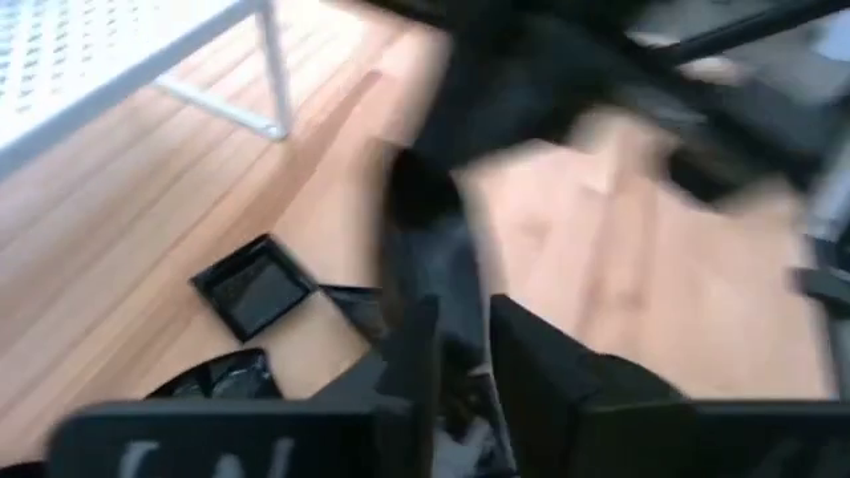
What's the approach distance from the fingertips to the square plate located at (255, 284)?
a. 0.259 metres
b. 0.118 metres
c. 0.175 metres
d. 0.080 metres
c

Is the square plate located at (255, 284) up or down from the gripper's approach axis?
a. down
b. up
a

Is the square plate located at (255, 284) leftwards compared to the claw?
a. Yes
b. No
a

